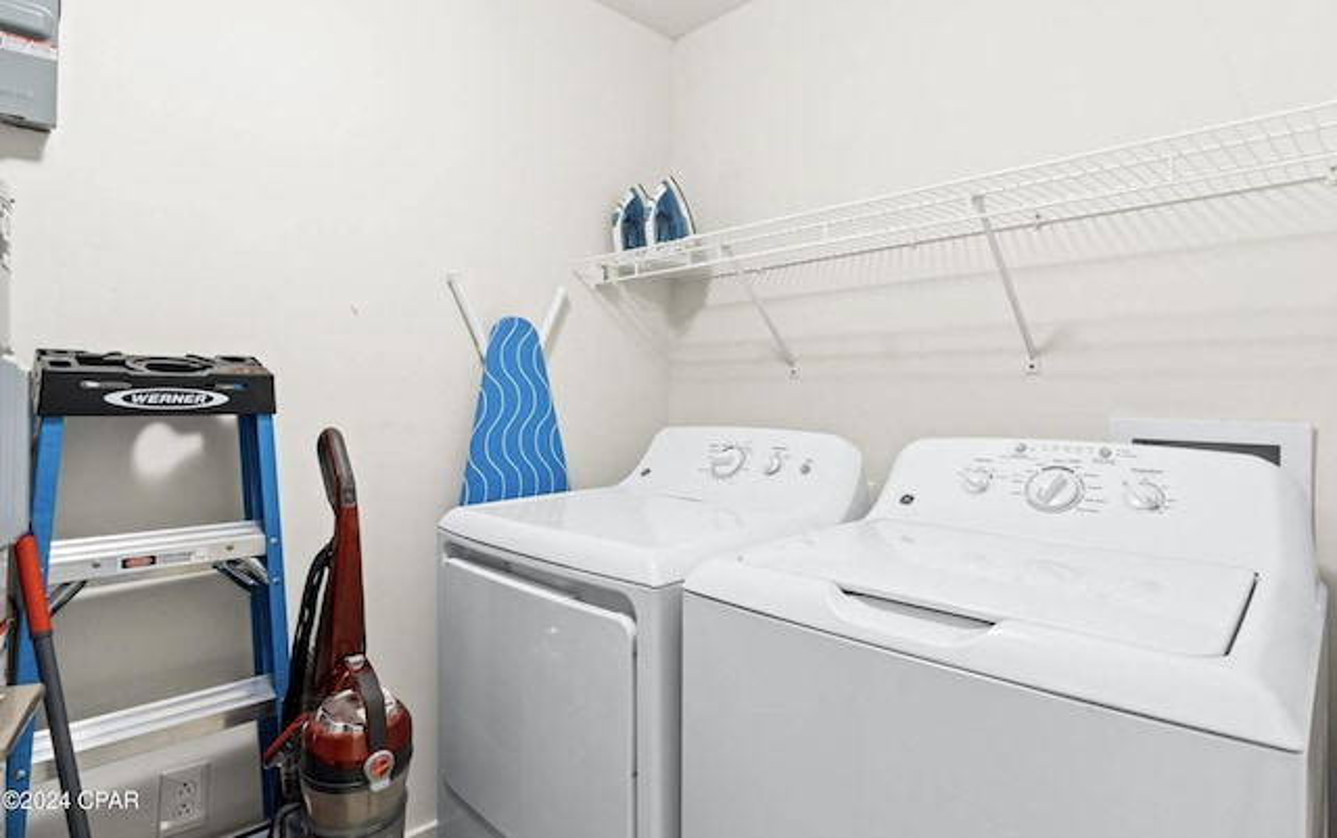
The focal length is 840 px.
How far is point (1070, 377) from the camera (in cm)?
139.9
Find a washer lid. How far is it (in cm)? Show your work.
Location: (1028, 584)
Edges: (748, 554), (1241, 613)
Apparent span = √((1241 − 748)² + (613 − 554)²) = 497 px
Real span ≈ 56.0 cm
Depth = focal length × real span / apparent span = 840 × 56.0 / 497 = 94.6 cm
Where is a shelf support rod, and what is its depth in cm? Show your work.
Location: (1007, 283)
Edges: (976, 195), (1037, 370)
Apparent span = √((1037 − 976)² + (370 − 195)²) = 185 px
Real span ≈ 31.8 cm
Depth = focal length × real span / apparent span = 840 × 31.8 / 185 = 144.4 cm
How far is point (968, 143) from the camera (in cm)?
150.8
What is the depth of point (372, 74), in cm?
151.4
